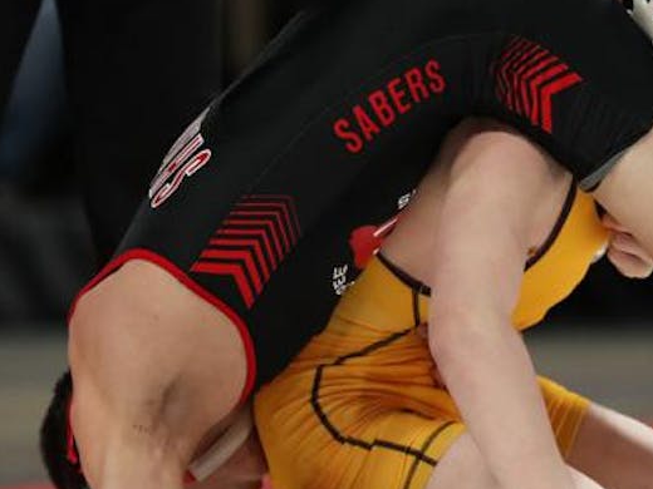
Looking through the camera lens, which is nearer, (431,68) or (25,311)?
(431,68)

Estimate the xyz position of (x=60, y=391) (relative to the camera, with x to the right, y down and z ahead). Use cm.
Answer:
(-25, 14, 585)

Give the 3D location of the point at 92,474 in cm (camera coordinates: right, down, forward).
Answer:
(-22, 21, 562)

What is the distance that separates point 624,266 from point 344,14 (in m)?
0.40

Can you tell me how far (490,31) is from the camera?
18.4 ft

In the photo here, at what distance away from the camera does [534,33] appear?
18.3 ft

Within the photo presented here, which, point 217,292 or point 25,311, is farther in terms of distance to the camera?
point 25,311

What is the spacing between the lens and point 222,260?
564 centimetres

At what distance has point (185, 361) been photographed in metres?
5.66

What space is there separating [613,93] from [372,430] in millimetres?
512

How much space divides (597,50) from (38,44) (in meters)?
10.8

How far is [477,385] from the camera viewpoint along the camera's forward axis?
5338mm

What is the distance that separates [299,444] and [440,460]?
0.58ft

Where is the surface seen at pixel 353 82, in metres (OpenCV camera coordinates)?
(0.03, -0.15, 5.67)

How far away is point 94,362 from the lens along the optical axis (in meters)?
5.65

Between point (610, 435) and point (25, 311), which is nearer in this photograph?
point (610, 435)

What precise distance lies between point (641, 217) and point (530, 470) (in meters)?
0.36

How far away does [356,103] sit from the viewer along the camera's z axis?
5.65 metres

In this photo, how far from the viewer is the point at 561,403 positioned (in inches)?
246

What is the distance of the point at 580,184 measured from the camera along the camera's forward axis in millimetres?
5581

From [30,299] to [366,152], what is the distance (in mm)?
11884
